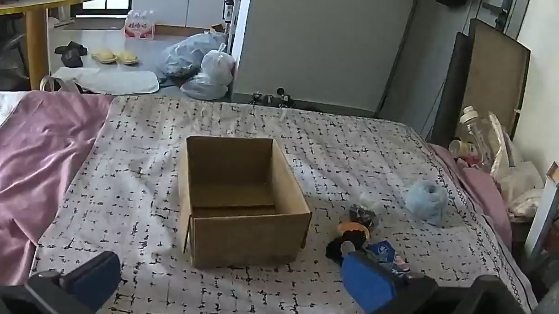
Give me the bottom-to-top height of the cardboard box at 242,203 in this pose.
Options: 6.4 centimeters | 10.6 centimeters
10.6 centimeters
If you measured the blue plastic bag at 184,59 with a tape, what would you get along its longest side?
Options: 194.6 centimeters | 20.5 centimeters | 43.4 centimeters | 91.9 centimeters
43.4 centimeters
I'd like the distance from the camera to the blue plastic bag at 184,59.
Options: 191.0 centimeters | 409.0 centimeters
191.0 centimeters
